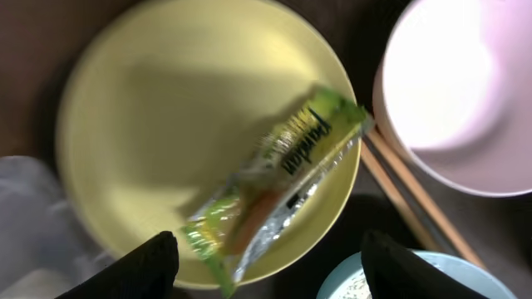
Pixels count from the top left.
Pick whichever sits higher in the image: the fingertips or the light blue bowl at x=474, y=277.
the fingertips
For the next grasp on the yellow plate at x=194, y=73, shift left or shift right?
left
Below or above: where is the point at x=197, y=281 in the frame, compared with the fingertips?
below
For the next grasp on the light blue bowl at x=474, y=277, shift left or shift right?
right
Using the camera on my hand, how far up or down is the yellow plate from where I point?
up by 1.5 inches
